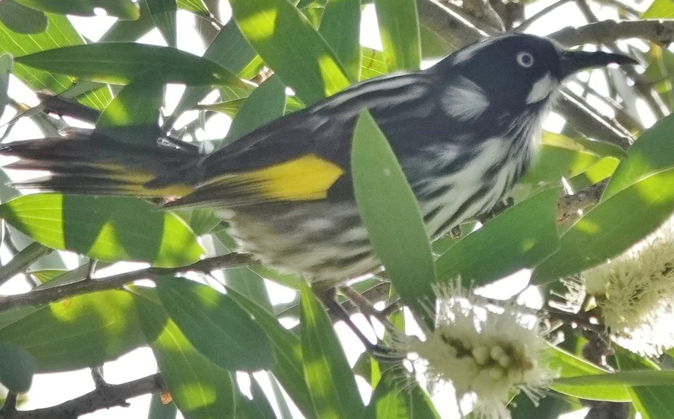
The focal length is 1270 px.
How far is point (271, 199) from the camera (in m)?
0.37
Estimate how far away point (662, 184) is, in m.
0.30
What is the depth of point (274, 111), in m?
0.37
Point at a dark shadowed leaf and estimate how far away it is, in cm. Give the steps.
Pixel: (130, 63)
Edge pixels: (14, 58), (237, 77)
Span in the image = √((237 − 14)² + (77 − 58)²) = 224 px
Physical span ≈ 6.3 cm
Depth = focal length × physical span / span in the image = 1270 × 6.3 / 224 = 35.7 cm
